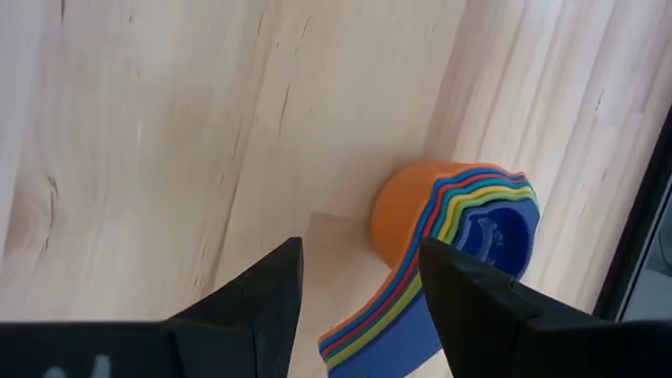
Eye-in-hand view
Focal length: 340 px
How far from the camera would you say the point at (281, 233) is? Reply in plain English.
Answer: The camera is separated from the point at (281, 233) by 7.9 in.
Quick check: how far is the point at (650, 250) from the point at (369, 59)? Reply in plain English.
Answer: distance from the point at (650, 250) to the point at (369, 59) is roughly 14.0 in
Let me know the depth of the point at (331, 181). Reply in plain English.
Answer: By my estimate, the point at (331, 181) is 8.2 in from the camera.
